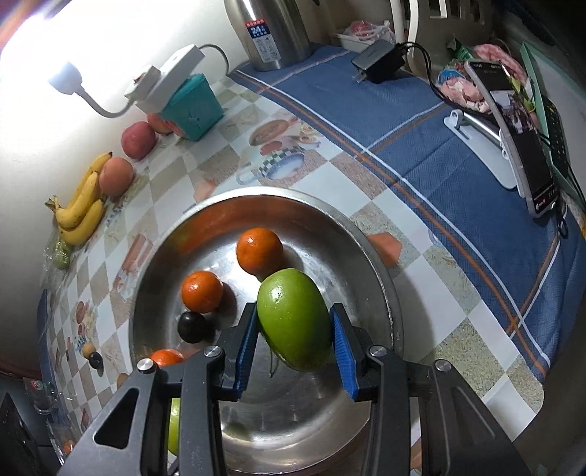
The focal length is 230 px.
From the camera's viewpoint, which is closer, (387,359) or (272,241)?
(387,359)

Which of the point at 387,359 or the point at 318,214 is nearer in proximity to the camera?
the point at 387,359

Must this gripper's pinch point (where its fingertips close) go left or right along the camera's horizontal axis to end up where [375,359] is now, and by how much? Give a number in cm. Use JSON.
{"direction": "right", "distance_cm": 2.9}

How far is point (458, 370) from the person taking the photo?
4.47 inches

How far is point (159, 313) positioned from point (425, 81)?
0.463 m

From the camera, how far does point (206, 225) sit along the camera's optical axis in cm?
19.7

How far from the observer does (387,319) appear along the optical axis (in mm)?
119

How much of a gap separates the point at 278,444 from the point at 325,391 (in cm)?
6.1

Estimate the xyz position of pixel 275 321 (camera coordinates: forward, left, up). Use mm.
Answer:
(101, 8, -33)

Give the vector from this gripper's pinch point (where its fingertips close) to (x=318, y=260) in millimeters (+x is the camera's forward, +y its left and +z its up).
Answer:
(45, -20, 29)

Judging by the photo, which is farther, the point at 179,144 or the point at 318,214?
the point at 179,144

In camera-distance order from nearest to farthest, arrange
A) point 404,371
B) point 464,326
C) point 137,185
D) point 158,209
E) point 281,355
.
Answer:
point 404,371 < point 281,355 < point 464,326 < point 158,209 < point 137,185

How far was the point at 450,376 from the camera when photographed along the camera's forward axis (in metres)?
0.055

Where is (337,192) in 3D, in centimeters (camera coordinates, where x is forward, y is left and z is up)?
(19.2, -4.1, 5.2)

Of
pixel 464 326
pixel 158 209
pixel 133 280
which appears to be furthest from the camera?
pixel 158 209

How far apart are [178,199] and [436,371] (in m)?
0.293

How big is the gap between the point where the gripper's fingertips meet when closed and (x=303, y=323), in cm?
3.1

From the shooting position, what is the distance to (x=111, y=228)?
29.2 cm

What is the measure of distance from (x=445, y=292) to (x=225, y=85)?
492 mm

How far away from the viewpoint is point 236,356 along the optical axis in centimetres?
7.4

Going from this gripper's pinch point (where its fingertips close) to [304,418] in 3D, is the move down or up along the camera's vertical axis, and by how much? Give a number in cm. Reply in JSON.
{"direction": "down", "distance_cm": 8.9}

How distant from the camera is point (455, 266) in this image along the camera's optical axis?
0.141 m

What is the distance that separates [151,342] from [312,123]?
296 millimetres

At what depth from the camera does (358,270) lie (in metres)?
0.145

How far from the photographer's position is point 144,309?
7.24 inches

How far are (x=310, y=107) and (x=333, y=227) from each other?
0.639 feet

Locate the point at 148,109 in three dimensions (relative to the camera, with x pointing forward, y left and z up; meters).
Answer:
(0.209, 0.191, 0.190)
